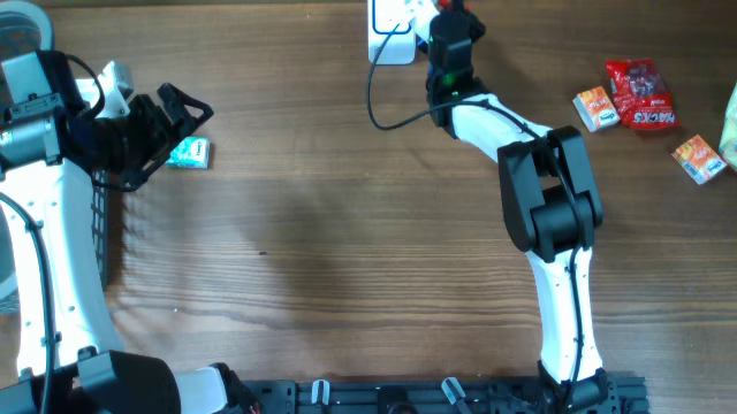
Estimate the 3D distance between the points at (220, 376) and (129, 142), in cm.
31.9
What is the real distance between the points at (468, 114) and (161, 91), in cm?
39.3
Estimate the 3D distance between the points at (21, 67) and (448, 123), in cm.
53.2
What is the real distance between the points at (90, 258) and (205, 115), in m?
0.275
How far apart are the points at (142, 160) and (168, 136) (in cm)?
4.9
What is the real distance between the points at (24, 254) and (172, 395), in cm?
17.2
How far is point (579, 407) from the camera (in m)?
0.685
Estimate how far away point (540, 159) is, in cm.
60.9
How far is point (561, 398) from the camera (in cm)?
67.8
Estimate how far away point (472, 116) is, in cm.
70.5
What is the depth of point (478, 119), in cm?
69.0
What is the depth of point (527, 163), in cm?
57.4
